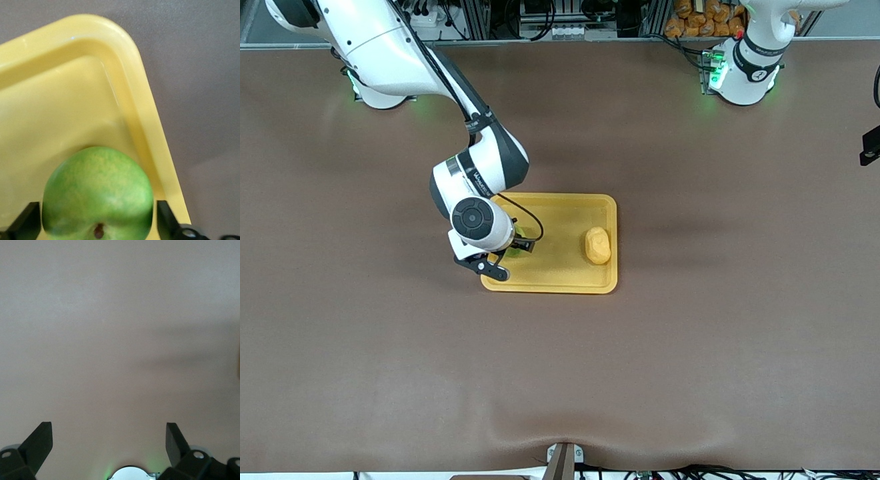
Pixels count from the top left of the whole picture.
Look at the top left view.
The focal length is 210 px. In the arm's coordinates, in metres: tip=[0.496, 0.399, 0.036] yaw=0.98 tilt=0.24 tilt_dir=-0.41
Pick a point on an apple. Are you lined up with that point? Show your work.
Apple: pixel (98, 202)
Where the gripper would land: (98, 206)
Error right in the picture ≈ 0.001 m
Error up in the picture ≈ 0.027 m
Picture right, in the arm's axes = (cos(yaw), sin(yaw)) = (cos(0.98), sin(0.98)) = (0.557, 0.830)
Picture up, in the arm's axes = (-sin(yaw), cos(yaw)) = (-0.830, 0.557)
Move = error right * picture right + error up * picture up = 0.001 * (0.557, 0.830) + 0.027 * (-0.830, 0.557) = (-0.022, 0.016) m
Goal = tip + move = (0.496, 0.399) + (-0.022, 0.016) = (0.474, 0.415) m
Distance to move = sqrt((-0.022)^2 + 0.016^2) = 0.027 m
Lined up (within 0.02 m)? 0.027 >= 0.02, so no
